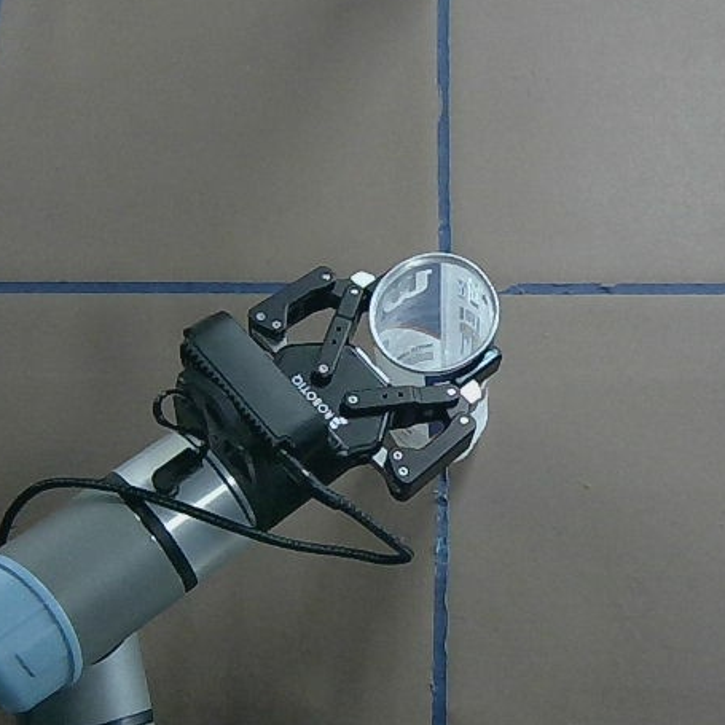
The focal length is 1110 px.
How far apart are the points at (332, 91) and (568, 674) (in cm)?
52.9
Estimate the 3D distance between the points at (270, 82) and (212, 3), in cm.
9.9
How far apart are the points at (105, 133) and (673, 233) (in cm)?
48.5
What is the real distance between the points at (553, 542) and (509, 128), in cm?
36.4
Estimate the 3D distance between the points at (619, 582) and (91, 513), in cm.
40.1
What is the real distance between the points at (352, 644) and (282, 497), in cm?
23.3
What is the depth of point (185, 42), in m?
0.982
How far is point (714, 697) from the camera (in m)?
0.787
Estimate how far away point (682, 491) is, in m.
0.839
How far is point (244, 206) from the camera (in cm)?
92.5
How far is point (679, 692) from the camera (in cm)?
78.7
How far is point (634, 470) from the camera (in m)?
0.846
